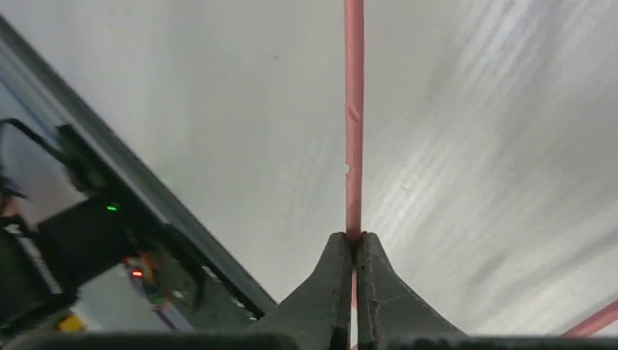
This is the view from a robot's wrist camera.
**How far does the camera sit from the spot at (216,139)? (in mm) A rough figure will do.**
295 mm or so.

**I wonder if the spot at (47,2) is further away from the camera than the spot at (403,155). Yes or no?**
yes

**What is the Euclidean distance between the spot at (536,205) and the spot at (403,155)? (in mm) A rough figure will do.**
Roughly 56 mm.

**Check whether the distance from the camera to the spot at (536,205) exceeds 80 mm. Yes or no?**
yes

